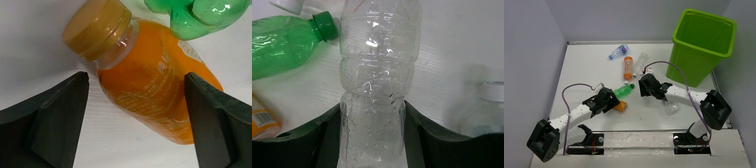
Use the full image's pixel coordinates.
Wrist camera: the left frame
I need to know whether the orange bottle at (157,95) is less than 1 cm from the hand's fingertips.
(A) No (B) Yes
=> (A) No
